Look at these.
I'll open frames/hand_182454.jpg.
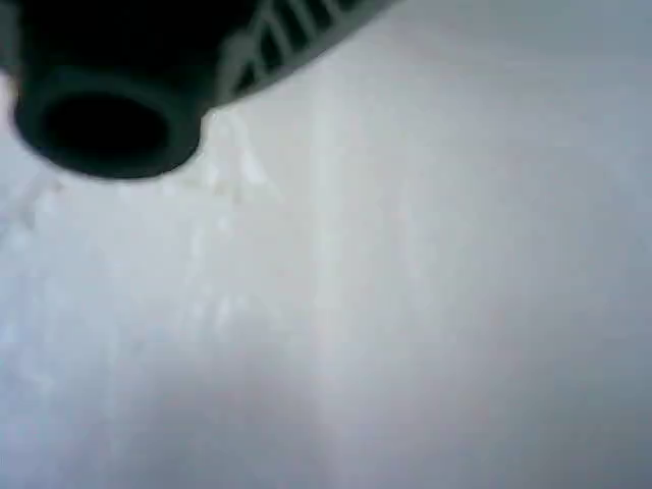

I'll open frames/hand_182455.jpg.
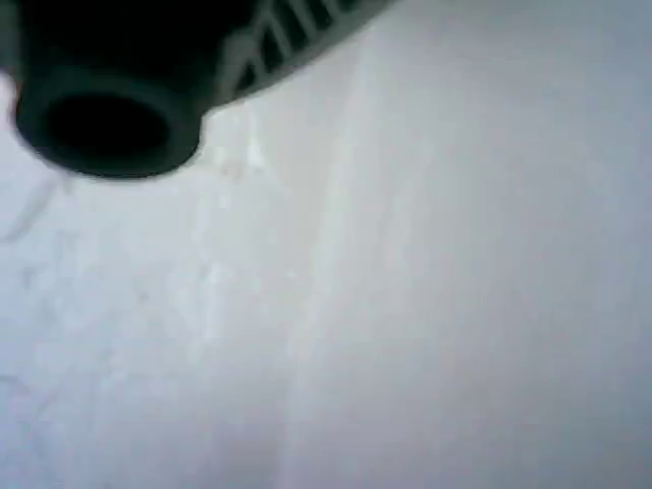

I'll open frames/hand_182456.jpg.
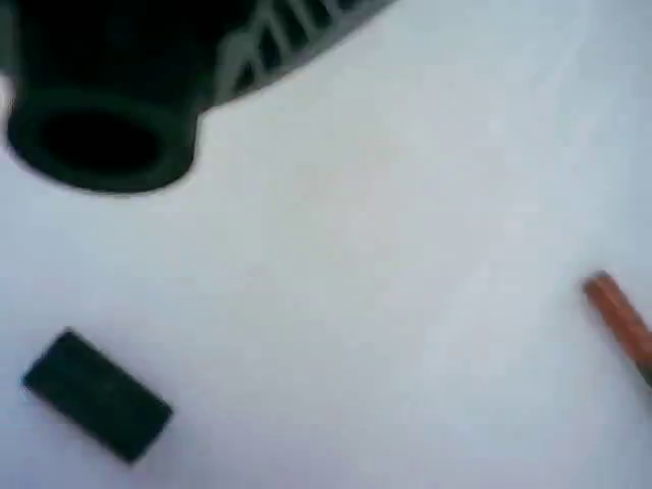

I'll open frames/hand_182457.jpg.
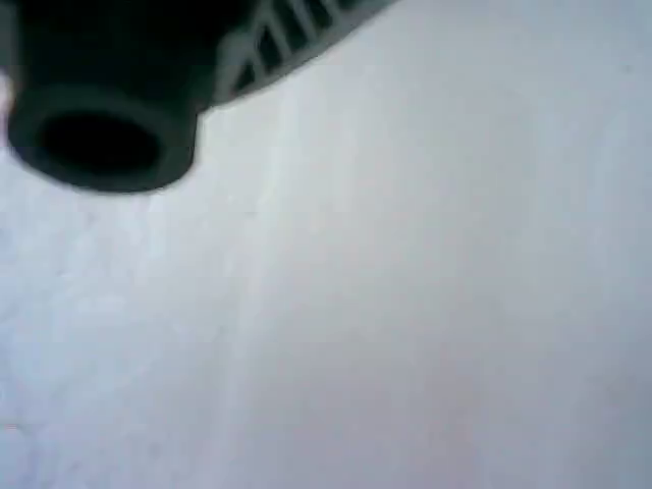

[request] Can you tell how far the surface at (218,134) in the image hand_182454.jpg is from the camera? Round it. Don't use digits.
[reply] Seven inches.
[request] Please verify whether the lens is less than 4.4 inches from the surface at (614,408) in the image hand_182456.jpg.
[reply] No.
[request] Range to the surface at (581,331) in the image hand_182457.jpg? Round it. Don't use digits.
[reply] Nine inches.
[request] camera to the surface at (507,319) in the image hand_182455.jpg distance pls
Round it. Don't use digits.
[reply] Nine inches.
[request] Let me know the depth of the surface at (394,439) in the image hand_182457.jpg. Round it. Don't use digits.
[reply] Ten inches.
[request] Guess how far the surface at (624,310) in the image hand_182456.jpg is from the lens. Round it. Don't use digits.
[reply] Eleven inches.
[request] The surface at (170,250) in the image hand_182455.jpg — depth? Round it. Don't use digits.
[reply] Nine inches.
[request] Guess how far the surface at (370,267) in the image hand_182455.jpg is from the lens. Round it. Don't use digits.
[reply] Nine inches.
